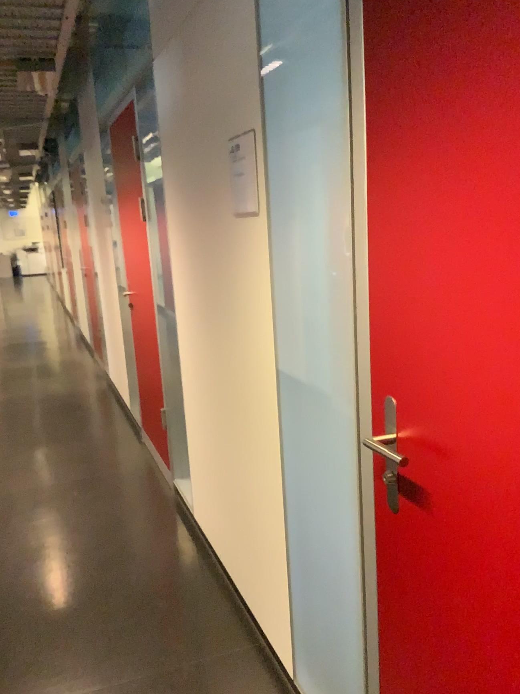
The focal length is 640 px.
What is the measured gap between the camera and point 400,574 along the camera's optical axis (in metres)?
1.27

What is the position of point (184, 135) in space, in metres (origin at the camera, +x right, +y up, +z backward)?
(-0.29, 0.80, -2.45)

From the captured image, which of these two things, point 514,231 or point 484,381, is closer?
point 514,231

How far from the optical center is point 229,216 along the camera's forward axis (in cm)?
203

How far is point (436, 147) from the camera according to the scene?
983 mm

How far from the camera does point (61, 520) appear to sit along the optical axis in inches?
130

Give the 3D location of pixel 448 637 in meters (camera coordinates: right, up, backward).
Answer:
(0.33, -0.51, -1.12)

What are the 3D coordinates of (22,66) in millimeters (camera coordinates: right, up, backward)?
(-1157, 1364, -3133)

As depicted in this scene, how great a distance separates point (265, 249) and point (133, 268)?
7.71 ft

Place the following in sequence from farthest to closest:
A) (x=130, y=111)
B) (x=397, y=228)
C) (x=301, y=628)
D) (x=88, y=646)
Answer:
(x=130, y=111) → (x=88, y=646) → (x=301, y=628) → (x=397, y=228)

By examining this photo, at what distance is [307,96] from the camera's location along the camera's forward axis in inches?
54.9

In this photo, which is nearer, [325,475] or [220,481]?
[325,475]

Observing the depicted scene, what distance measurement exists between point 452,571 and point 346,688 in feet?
2.18

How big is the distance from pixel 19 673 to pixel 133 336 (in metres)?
2.46

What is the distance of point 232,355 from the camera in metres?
2.20

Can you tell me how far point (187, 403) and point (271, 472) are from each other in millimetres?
1146

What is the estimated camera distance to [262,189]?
5.63ft

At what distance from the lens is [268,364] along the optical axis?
72.4 inches

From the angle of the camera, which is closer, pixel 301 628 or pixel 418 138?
pixel 418 138

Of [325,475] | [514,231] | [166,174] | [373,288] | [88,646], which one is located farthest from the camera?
[166,174]

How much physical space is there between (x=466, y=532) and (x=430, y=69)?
2.37ft

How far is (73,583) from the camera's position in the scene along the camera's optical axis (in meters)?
2.71

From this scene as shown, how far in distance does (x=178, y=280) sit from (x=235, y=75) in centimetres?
115
